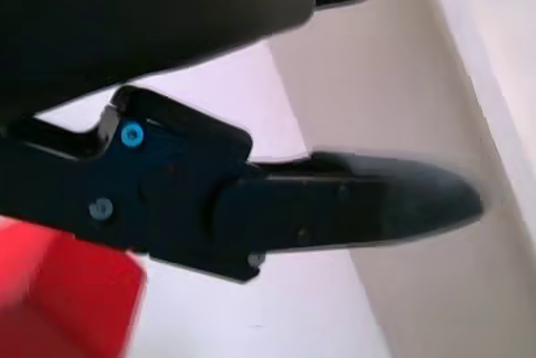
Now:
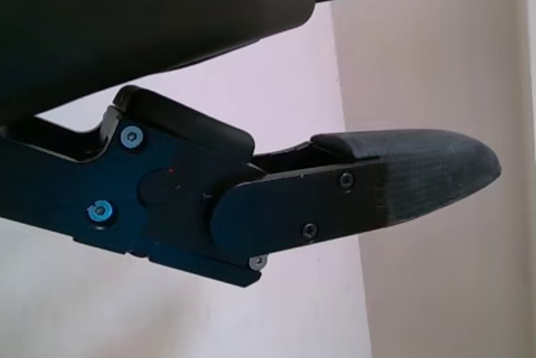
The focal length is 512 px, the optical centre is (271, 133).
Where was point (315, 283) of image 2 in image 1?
[356, 331]
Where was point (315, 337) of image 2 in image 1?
out of view
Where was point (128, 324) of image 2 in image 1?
out of view
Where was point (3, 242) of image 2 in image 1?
hidden
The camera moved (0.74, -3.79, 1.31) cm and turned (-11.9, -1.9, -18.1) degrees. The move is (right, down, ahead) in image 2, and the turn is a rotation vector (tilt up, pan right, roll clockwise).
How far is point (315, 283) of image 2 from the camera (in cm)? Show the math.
Same point in image 1: (356, 331)
Lens distortion: small
With the camera's turn undone = (356, 331) rotated by (11.9, 1.9, 18.1) degrees = (322, 236)
Shift in y = 236 - 283 = -47 px
Pixels from centre = 236 - 133 = 103 px
Depth = (focal length * move down - pixels from centre * move ahead) / shift = (512 * (-3.79) - 103 * 1.31) / (-47) = (-1940.48 - 134.93) / (-47) = -2075.41 / (-47) = 44.2 cm
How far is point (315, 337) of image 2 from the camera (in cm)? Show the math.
Same point in image 1: out of view, so can't triangulate
Depth: about 45.0 cm
